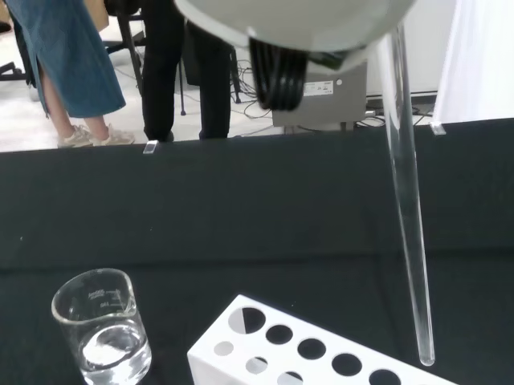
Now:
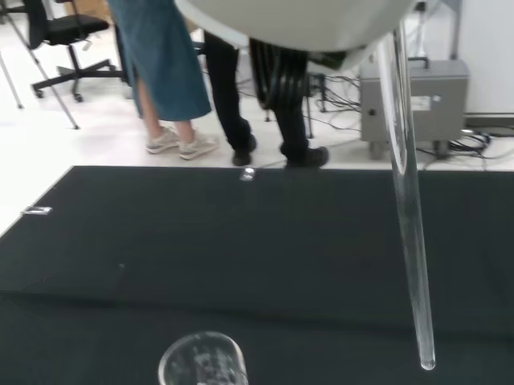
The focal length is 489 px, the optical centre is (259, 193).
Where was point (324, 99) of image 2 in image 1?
[237, 90]
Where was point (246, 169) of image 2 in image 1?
[150, 142]
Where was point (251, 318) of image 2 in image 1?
[151, 268]
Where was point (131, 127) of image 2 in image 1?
[40, 129]
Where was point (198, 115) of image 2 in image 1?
[111, 109]
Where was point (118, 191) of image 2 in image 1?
[17, 172]
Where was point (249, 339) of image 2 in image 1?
[149, 285]
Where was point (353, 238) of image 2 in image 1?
[247, 193]
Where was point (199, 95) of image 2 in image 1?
[110, 90]
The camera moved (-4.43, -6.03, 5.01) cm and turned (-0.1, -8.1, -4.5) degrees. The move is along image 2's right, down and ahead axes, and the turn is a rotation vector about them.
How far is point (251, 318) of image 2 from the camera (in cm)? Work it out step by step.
Same point in image 1: (151, 268)
Lens distortion: small
Corrected for the turn = (151, 268) rotated by (0.1, 8.1, 4.5) degrees = (216, 260)
Shift in y = 260 - 318 = -58 px
Pixels from centre = 260 - 193 = 67 px
Depth = (focal length · move down - pixels from centre · move ahead) / shift = (489 · (-6.03) - 67 · 5.01) / (-58) = (-2948.67 - 335.67) / (-58) = -3284.34 / (-58) = 56.6 cm
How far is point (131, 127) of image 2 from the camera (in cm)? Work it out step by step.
Same point in image 1: (40, 129)
Lens distortion: small
Corrected for the turn = (40, 129) rotated by (0.1, 8.1, 4.5) degrees = (124, 118)
Shift in y = 118 - 127 = -9 px, too small to triangulate
Estimated depth ≈ 289.9 cm
